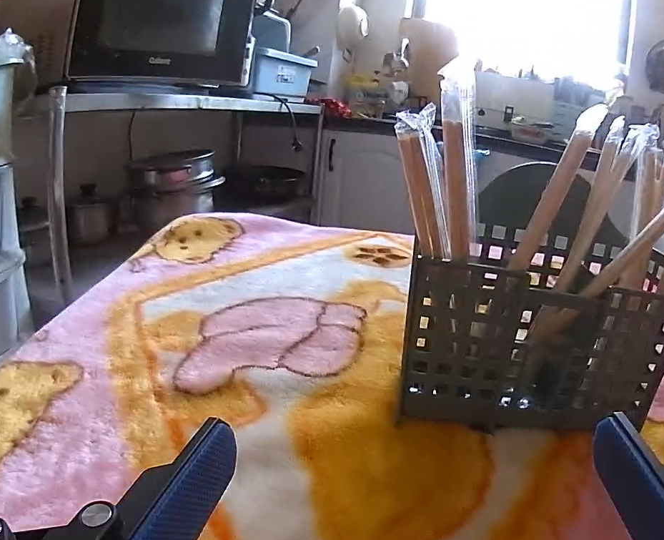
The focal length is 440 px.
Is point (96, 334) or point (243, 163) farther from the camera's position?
point (243, 163)

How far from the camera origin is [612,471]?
0.082 m

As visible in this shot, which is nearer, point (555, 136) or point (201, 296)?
point (201, 296)

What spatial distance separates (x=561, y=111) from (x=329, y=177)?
1129 millimetres

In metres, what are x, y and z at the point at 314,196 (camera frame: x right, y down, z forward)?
(-0.070, -0.283, 1.686)

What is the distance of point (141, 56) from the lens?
26.99 inches

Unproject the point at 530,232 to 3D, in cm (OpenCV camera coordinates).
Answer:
(9.7, -2.0, 20.2)

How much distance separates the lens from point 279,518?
0.602 feet

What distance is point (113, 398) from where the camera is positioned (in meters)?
0.258

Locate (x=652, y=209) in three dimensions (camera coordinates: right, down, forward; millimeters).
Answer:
(220, -48, 247)

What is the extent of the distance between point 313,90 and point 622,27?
5.193ft

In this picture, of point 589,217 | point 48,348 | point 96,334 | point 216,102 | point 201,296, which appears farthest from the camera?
point 216,102

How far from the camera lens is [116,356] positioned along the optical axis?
306mm

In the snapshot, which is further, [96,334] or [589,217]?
[96,334]

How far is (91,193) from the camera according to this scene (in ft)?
3.225

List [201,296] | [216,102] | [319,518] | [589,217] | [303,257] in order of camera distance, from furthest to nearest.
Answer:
[216,102] → [303,257] → [201,296] → [589,217] → [319,518]

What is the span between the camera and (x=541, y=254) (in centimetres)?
27.9

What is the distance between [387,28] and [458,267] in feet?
6.869

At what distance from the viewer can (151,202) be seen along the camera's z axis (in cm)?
96.6

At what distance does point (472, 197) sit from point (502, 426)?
14.6 centimetres

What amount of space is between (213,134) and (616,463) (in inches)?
67.35

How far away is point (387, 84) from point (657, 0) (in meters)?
1.471

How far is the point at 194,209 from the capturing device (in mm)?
1017
